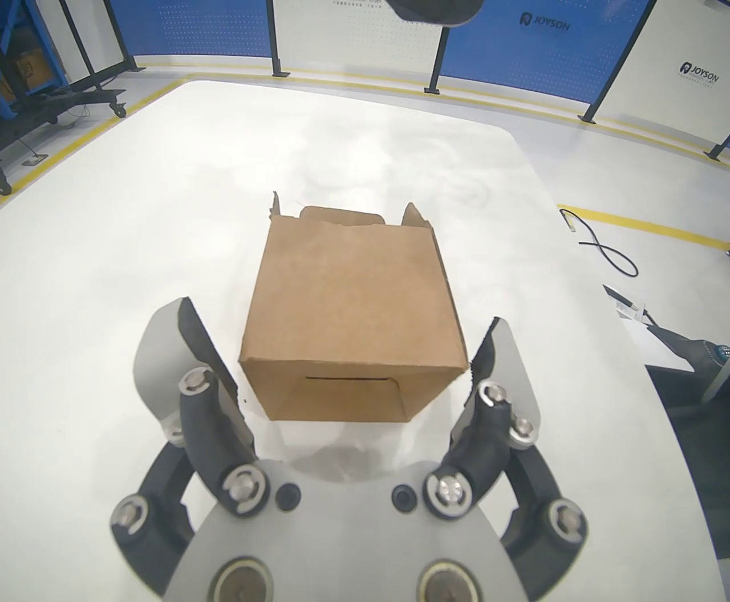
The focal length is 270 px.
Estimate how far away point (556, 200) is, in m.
1.464
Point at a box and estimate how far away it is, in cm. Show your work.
Position in the image: (353, 333)
Endpoints: (250, 306), (457, 318)
Span in pixels = √((457 - 250)² + (318 - 306)²) = 207 px
Actual span ≈ 7.8 cm
Depth = focal length · actual span / span in pixels = 270 · 7.8 / 207 = 10.2 cm
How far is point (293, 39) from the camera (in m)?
2.254
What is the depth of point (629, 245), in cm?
127.0
